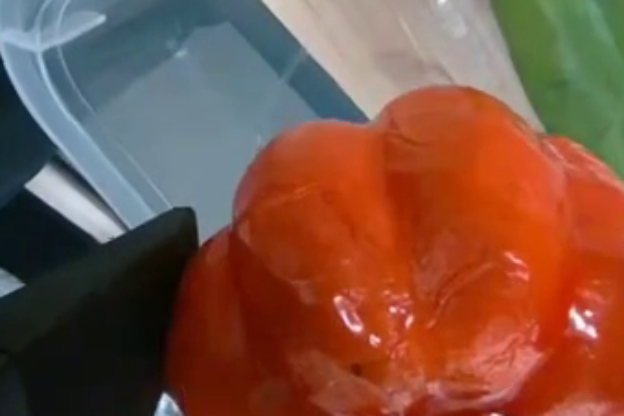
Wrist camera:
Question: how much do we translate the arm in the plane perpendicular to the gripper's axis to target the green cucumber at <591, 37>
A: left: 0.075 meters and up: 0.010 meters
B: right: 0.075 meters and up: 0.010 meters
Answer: B

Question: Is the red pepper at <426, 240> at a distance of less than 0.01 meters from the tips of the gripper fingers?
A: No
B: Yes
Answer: A

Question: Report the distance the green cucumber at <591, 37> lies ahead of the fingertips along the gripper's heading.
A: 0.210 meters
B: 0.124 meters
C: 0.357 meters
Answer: B

